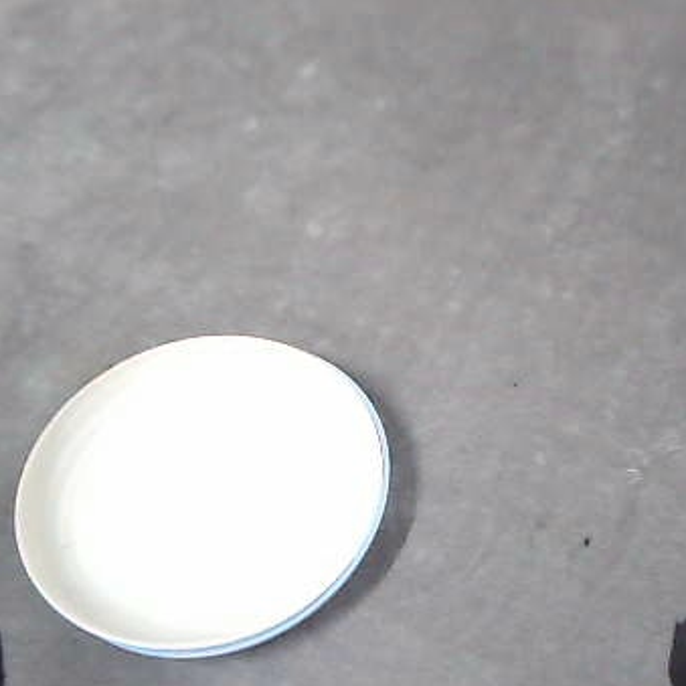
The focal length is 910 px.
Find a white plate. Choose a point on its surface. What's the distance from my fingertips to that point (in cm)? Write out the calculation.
Where the fingertips would meet: at (343, 651), depth ≈ 12.3 cm
White plate: at (201, 500), depth ≈ 51.2 cm
Forward = object depth − fingertip depth = 51.2 − 12.3 = 38.9 cm
Right of the fingertips ≈ -7.7 cm
Down from the fingertips ≈ 0.9 cm
Distance = √(forward² + right² + down²) = √(38.9² + (-7.7)² + 0.9²) = 39.7 cm
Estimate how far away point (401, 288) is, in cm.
58.5
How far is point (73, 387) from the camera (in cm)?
59.2
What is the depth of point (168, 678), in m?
0.47
